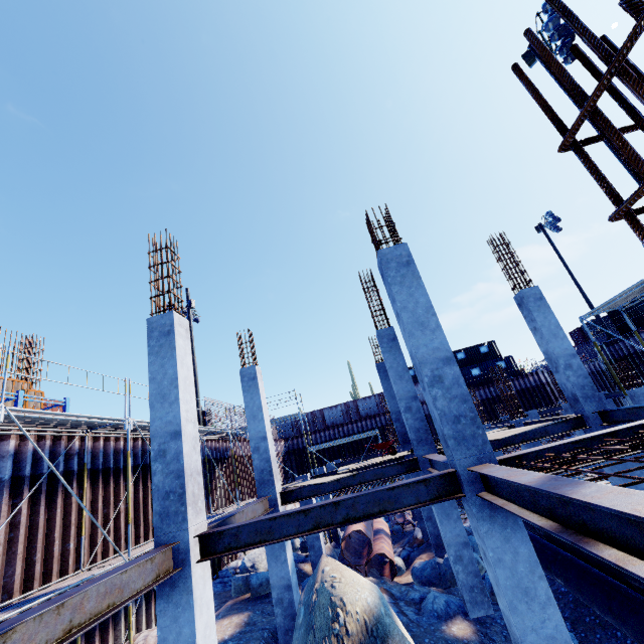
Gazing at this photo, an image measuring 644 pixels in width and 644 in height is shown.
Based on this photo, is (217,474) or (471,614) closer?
(471,614)

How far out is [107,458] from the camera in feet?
37.4

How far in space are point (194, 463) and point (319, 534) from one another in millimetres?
10221

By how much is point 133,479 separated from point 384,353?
1053 centimetres

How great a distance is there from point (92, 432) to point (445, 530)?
11.5 metres

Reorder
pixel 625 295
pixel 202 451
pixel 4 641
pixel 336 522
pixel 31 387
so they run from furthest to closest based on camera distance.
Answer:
pixel 202 451 > pixel 31 387 > pixel 625 295 > pixel 336 522 > pixel 4 641

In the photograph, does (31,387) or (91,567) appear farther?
(31,387)

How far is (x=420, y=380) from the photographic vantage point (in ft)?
19.5

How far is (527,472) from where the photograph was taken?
353 cm

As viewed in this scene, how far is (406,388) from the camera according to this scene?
1030 cm

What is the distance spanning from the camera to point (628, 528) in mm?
2037

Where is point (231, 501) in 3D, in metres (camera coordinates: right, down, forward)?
(-5.47, 10.90, 19.55)

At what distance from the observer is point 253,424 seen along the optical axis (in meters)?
10.6

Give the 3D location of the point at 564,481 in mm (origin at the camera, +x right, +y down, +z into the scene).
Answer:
(2090, 1378, 2781)

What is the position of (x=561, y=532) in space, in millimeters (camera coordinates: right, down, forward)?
(2003, 1759, 2688)

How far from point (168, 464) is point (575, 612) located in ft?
34.4

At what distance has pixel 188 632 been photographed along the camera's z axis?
474 centimetres

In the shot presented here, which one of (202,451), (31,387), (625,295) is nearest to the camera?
(625,295)

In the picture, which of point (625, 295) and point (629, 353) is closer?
point (625, 295)

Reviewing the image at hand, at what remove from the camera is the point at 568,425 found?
9.52 m

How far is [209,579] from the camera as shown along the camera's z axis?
5406mm

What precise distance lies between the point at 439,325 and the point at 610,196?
461 centimetres

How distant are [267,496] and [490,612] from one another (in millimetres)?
6430
